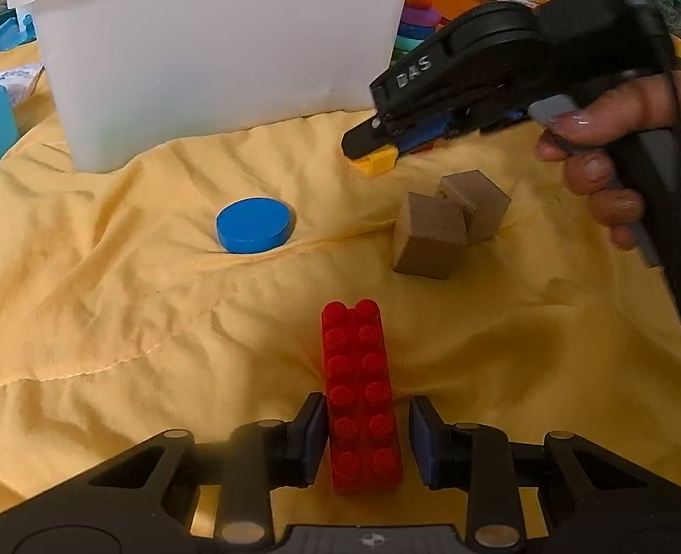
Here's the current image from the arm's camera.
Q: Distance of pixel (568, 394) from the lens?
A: 164 millimetres
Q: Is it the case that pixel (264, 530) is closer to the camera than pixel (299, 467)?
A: Yep
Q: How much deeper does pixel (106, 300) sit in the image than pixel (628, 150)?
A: 45 millimetres
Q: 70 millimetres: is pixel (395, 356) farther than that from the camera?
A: Yep
